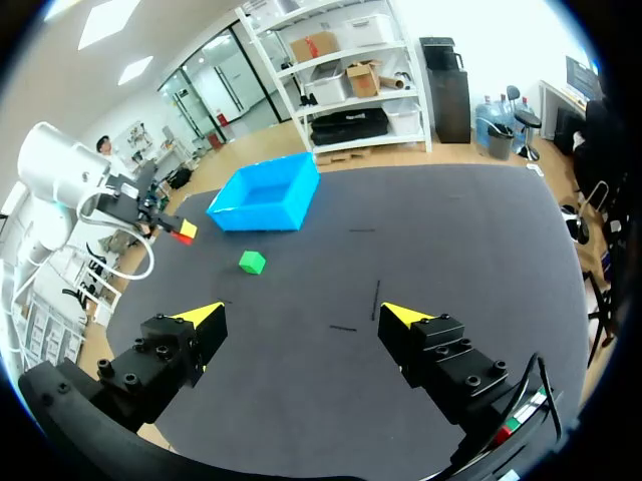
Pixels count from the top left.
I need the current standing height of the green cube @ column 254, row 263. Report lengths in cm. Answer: 2.7 centimeters
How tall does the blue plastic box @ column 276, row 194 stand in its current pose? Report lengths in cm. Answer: 7.3 centimeters
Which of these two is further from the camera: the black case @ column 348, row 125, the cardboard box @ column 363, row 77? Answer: The black case
